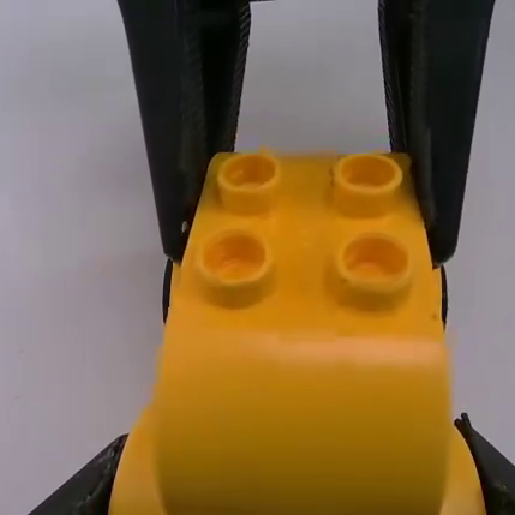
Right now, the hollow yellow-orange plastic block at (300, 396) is 4.6 cm from the gripper tips.
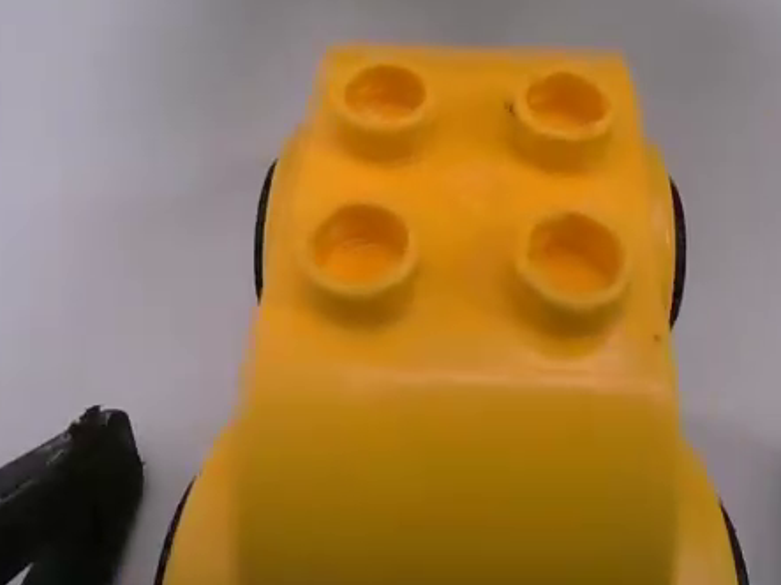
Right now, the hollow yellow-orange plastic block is 3.7 cm from the gripper tips.
